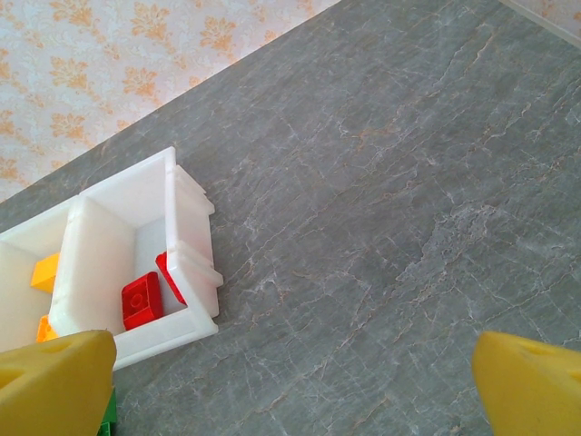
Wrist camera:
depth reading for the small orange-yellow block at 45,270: 0.405 metres.
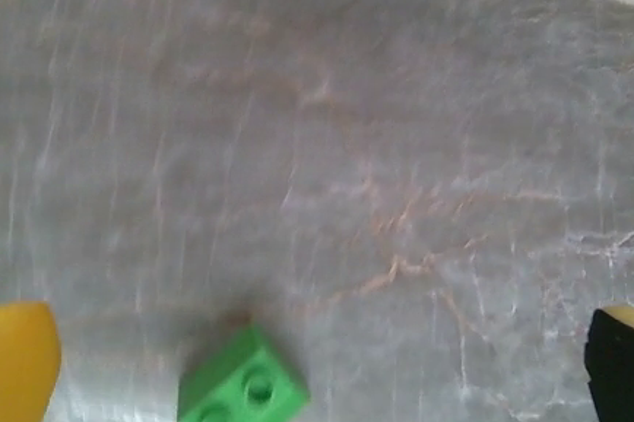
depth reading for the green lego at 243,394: 0.163 metres.
